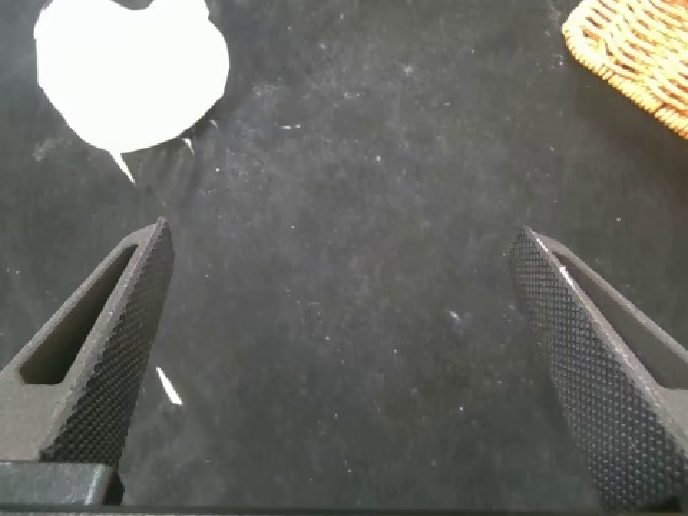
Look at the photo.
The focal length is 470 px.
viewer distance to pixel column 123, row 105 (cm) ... 26.6
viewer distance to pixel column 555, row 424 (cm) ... 20.1
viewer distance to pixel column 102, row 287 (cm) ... 9.7
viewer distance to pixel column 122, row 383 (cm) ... 9.1
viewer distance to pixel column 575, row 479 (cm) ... 19.4
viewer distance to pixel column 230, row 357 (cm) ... 21.9
